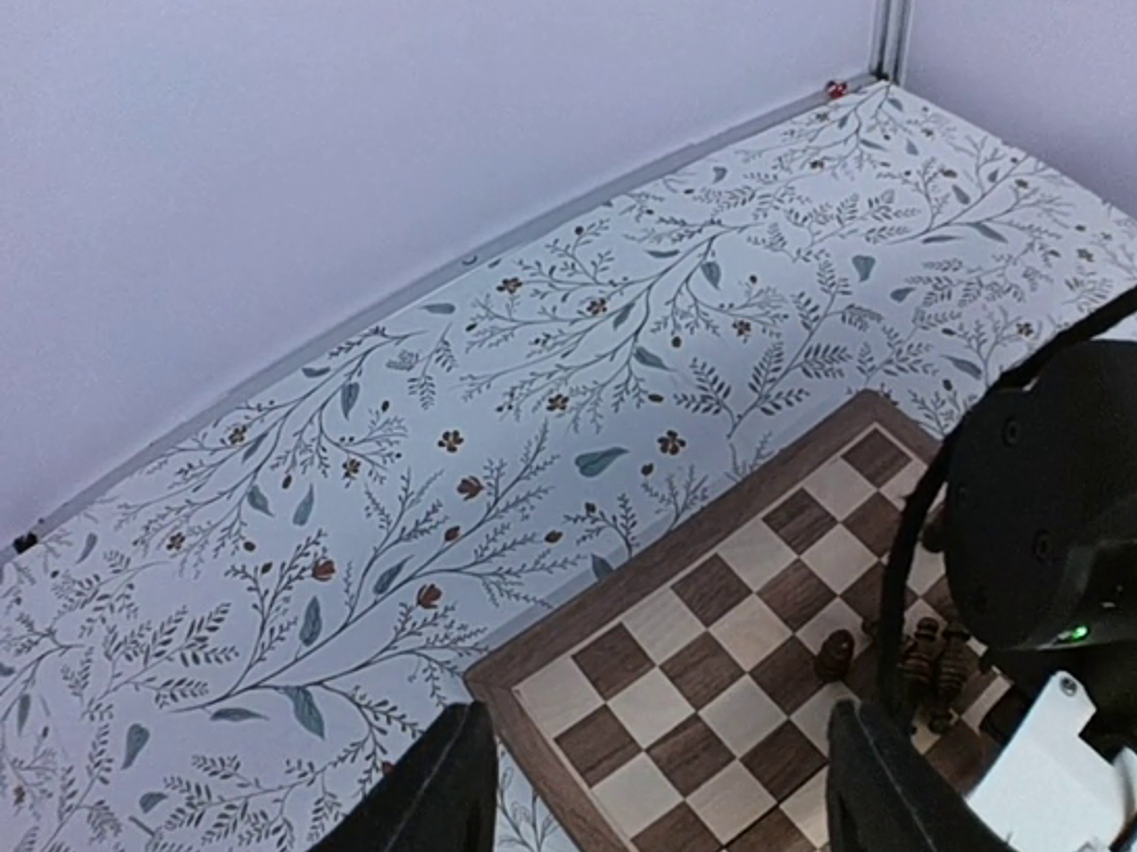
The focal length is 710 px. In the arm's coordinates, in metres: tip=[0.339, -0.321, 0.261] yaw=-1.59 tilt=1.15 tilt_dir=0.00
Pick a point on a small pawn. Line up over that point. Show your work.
Small pawn: at (834, 659)
Spot straight below the gripper: (683, 836)
Gap right in the picture ~ 0.070 m
Gap up in the picture ~ 0.076 m
Picture right, in the arm's axes = (cos(yaw), sin(yaw)) = (cos(-1.59), sin(-1.59)) = (-0.019, -1.000)
Picture up, in the arm's axes = (-sin(yaw), cos(yaw)) = (1.000, -0.019)
Move = gap right * picture right + gap up * picture up = 0.070 * (-0.019, -1.000) + 0.076 * (1.000, -0.019) = (0.075, -0.071) m
Target = tip + move = (0.339, -0.321) + (0.075, -0.071) = (0.414, -0.392) m
Distance to move = sqrt(0.075**2 + (-0.071)**2) = 0.103 m
Lined up before the move (within 0.02 m)? 0.103 >= 0.02, so no
